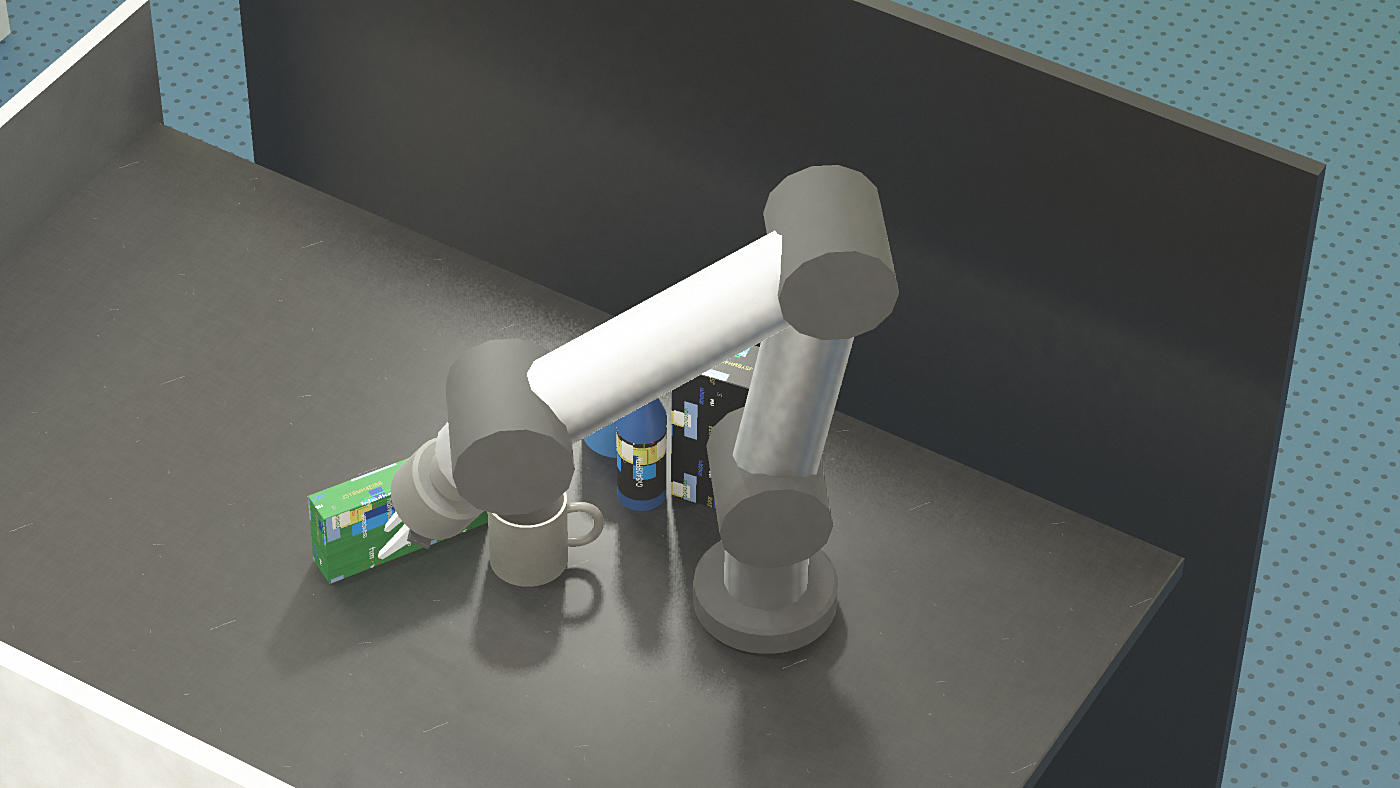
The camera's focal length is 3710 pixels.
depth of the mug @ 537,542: 12.1ft
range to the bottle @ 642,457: 12.3ft
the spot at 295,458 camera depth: 12.7ft
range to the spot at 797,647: 12.0ft
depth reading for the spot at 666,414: 12.3ft
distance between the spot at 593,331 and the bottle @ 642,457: 1.3ft
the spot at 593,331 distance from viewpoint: 11.1ft
